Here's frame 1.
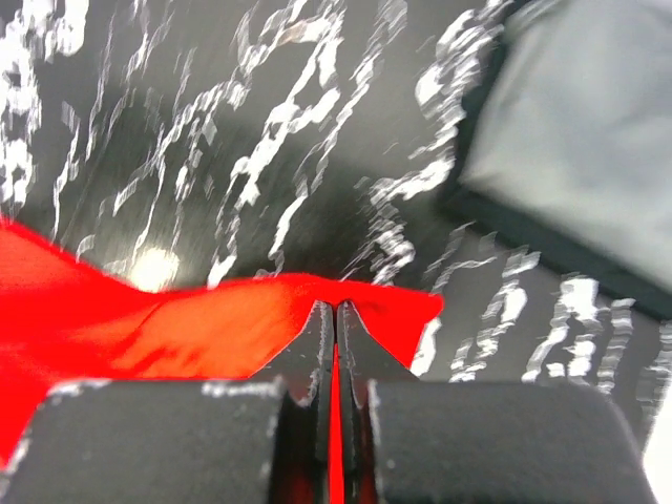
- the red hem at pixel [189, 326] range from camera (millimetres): 313
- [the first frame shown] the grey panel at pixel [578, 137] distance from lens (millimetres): 286
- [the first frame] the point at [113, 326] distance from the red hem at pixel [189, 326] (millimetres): 57
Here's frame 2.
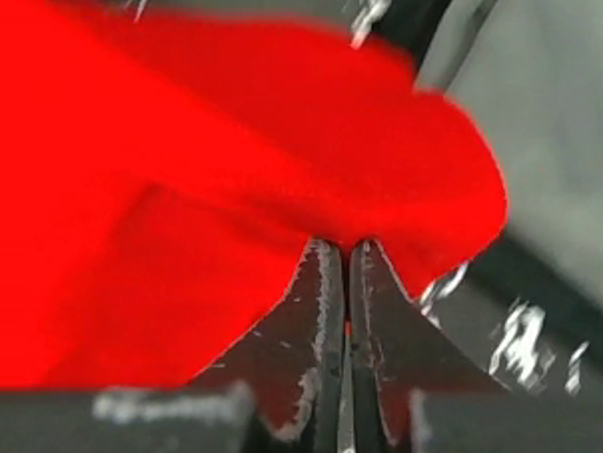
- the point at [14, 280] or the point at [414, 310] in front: point at [414, 310]
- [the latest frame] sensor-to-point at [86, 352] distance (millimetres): 290
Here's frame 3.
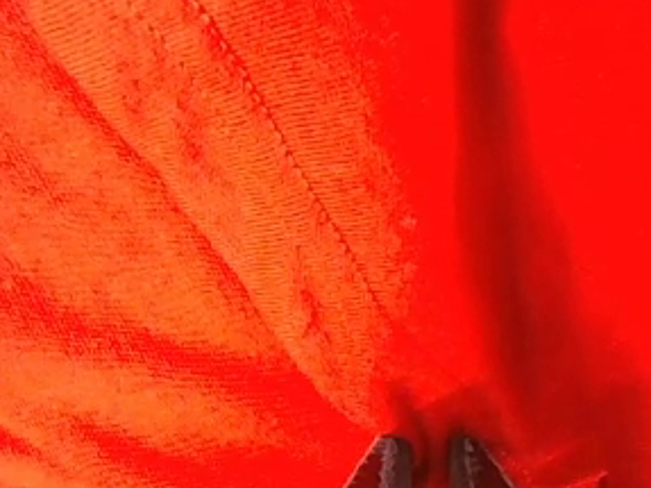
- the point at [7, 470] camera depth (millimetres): 165
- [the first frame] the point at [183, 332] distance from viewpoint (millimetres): 311
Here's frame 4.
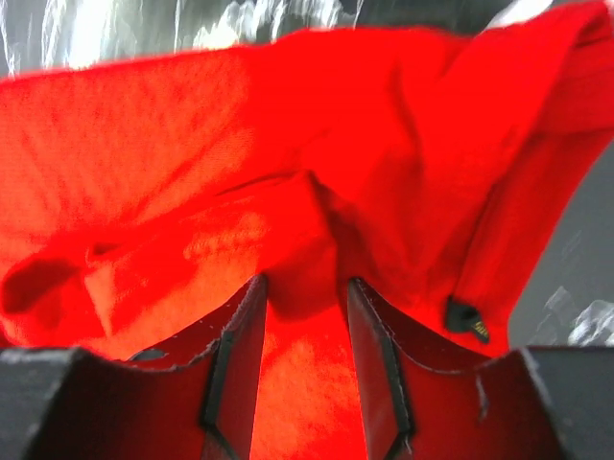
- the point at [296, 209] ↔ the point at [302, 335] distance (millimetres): 54
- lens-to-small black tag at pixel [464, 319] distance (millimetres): 136
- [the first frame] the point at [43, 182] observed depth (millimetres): 335
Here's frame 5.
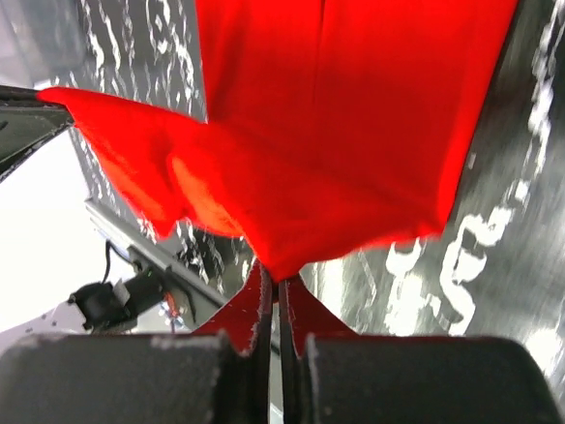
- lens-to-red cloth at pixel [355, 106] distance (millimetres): 235
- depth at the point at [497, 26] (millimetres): 168
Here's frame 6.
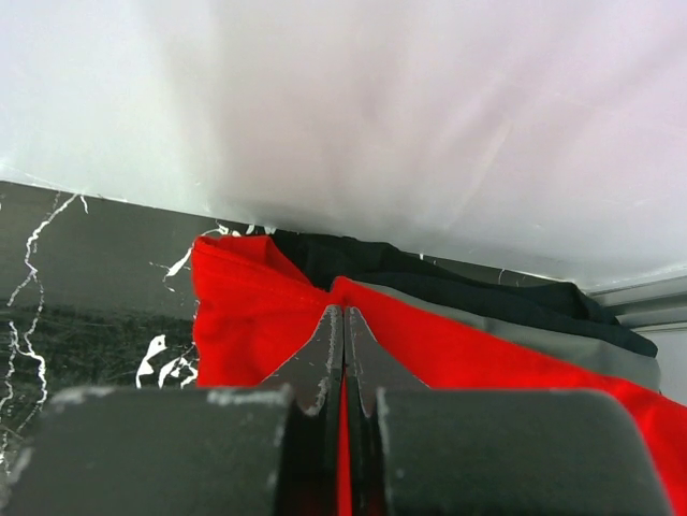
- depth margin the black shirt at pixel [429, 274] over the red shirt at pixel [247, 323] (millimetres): 78
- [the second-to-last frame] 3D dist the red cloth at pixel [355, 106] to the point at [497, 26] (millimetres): 85
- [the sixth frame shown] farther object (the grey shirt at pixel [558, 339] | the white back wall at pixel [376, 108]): grey shirt
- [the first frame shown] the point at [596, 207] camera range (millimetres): 277
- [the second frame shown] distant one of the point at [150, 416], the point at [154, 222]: point at [154, 222]
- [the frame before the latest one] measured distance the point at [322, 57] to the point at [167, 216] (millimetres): 135
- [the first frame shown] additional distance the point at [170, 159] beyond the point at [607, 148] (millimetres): 56
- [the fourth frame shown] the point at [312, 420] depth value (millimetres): 161
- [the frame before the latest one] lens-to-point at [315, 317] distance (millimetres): 88
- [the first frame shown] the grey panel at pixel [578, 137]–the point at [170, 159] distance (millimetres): 312
